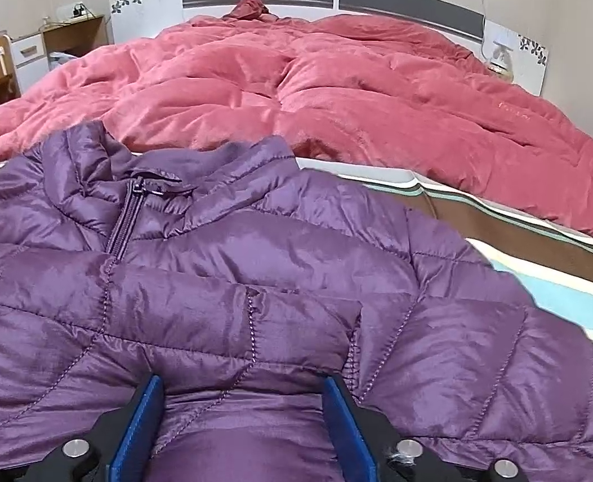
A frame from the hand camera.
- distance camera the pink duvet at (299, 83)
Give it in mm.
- 577 mm
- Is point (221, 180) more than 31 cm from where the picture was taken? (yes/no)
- no
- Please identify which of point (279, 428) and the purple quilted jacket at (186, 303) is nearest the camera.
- point (279, 428)
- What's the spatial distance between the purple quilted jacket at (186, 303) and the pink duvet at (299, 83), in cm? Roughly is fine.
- 55 cm
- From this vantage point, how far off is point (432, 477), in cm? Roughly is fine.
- 6 cm
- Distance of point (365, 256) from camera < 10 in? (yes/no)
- yes
